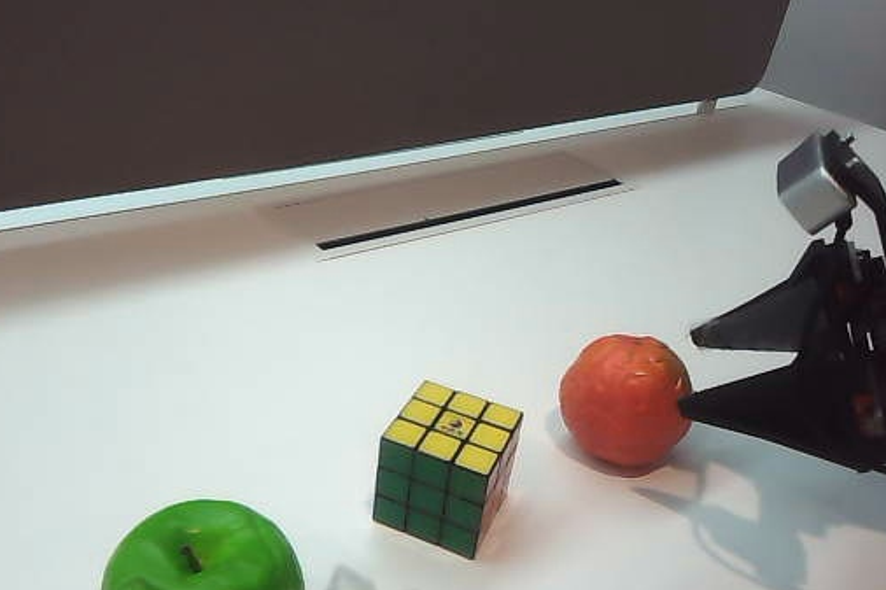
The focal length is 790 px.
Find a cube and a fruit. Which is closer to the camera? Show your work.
Cube: pixel (445, 459), depth ≈ 37.7 cm
Fruit: pixel (624, 386), depth ≈ 44.7 cm
Comparison: 37.7 < 44.7
Answer: cube
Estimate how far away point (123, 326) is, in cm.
55.2
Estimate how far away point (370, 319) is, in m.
0.59
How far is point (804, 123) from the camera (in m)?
1.09
